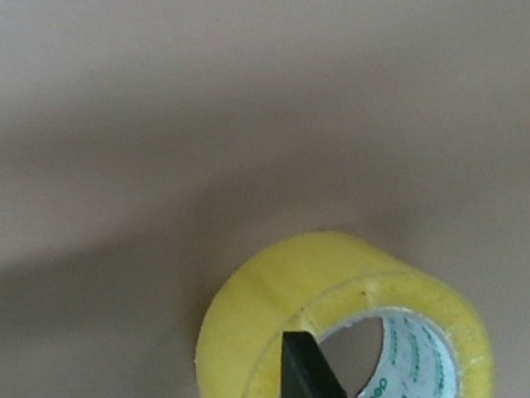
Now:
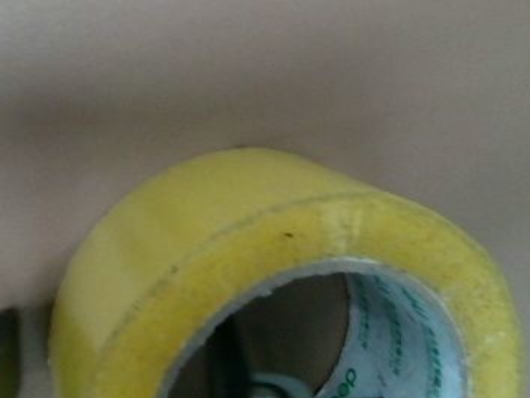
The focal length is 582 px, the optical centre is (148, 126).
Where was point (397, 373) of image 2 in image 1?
[415, 381]
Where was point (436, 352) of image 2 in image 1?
[441, 367]
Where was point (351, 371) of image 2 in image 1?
[383, 380]
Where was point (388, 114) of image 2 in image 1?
[412, 211]
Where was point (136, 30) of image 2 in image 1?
[268, 158]
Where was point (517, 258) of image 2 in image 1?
[491, 307]
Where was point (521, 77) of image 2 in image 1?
[499, 189]
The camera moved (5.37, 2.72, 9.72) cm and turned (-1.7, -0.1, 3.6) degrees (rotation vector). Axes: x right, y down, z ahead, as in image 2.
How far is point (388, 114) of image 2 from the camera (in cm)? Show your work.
Same point in image 1: (412, 211)
Lens distortion: small
With the camera's turn undone = (412, 211) rotated by (1.7, 0.1, -3.6) degrees = (417, 177)
Shift in y = 177 - 114 = 63 px
Pixels from centre = 177 - 126 = 51 px
Depth = (focal length * move down - pixels from centre * move ahead) / shift = (582 * 2.72 - 51 * 9.72) / 63 = (1583.04 - 495.72) / 63 = 1087.32 / 63 = 17.3 cm
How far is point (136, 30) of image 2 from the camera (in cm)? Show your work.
Same point in image 1: (268, 158)
Lens distortion: small
With the camera's turn undone = (268, 158) rotated by (1.7, 0.1, -3.6) degrees = (270, 133)
Shift in x = 270 - 136 = 134 px
Pixels from centre = 270 - 148 = 122 px
Depth = (focal length * move right - pixels from centre * move ahead) / shift = (582 * 5.37 - 122 * 9.72) / 134 = (3125.34 - 1185.84) / 134 = 1939.5 / 134 = 14.5 cm
